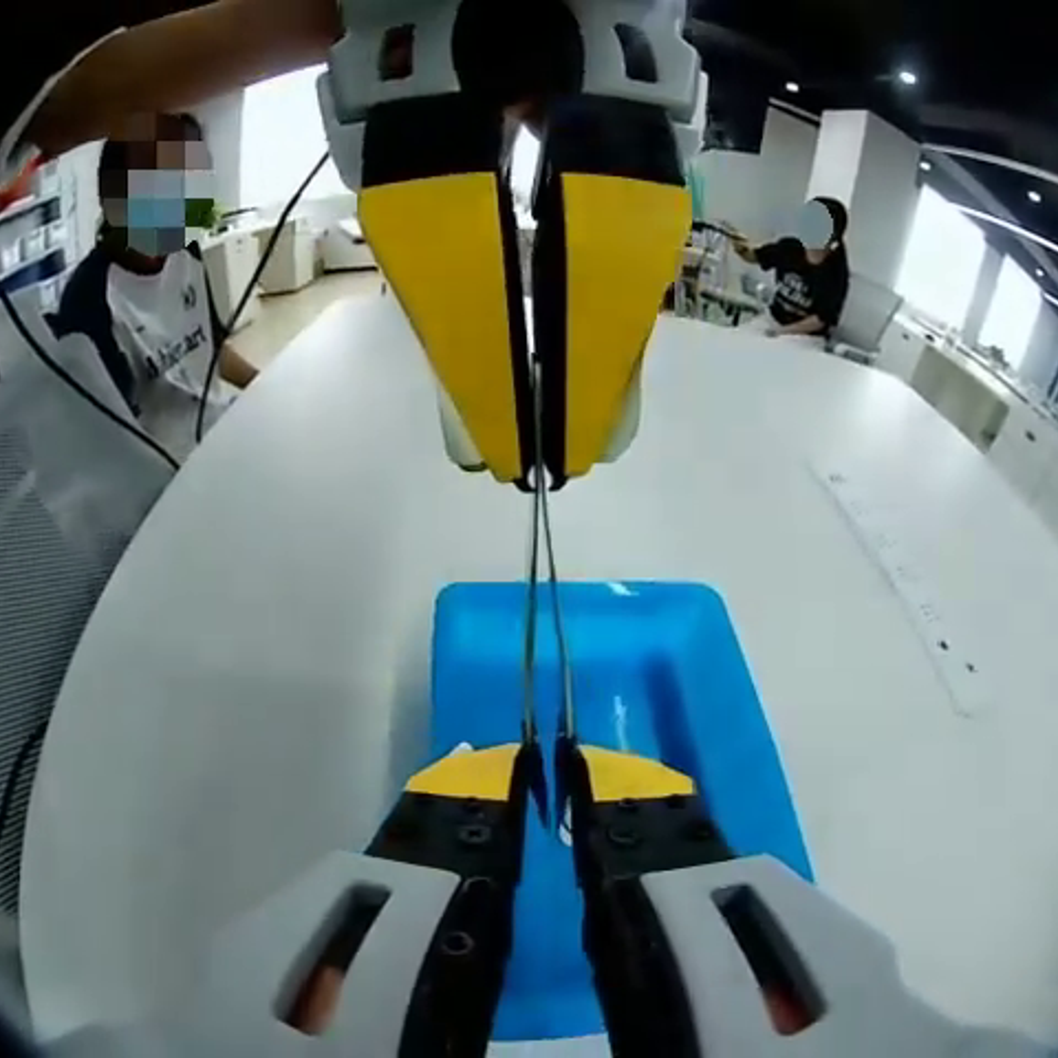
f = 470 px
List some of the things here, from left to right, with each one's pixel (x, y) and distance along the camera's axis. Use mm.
- white cabinet: [232, 256]; 2243 mm
- white cabinet: [292, 263]; 2970 mm
- blue plastic tray: [660, 671]; 219 mm
- gray mesh chair: [869, 307]; 1657 mm
- white cabinet: [900, 349]; 2161 mm

